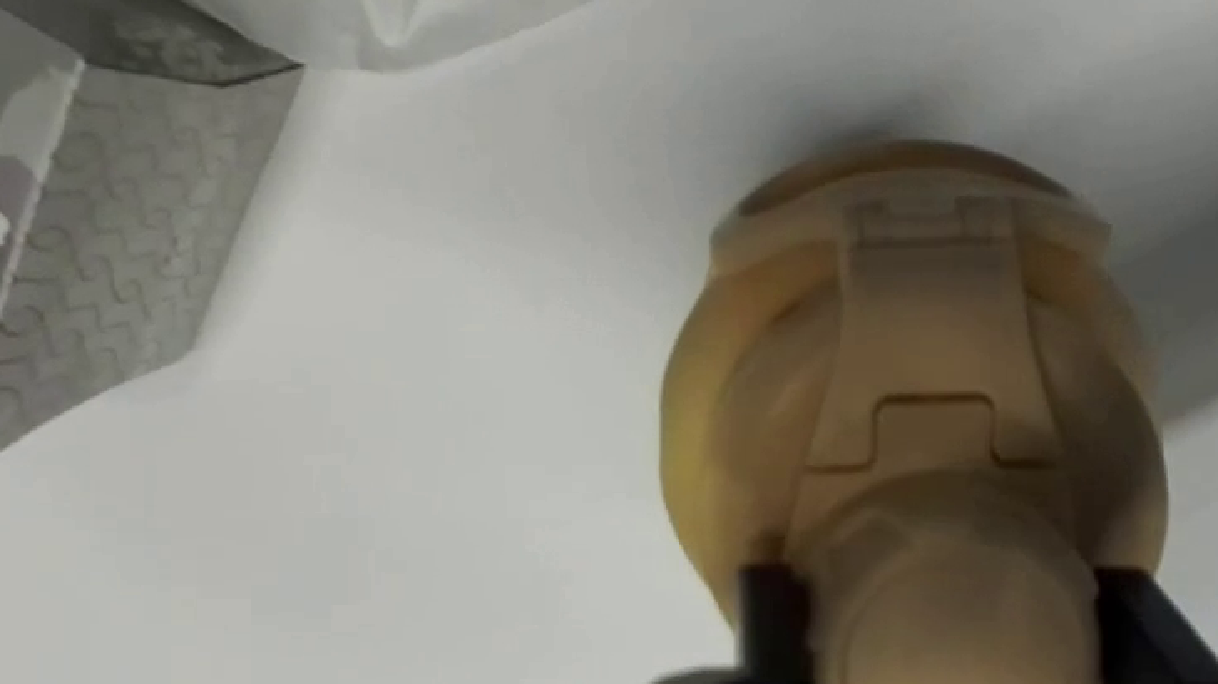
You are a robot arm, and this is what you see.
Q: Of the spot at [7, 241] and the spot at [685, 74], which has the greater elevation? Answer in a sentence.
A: The one that's higher is the spot at [7, 241].
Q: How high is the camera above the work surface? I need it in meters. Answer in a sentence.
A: The lens's height over the work surface is 0.401 m.
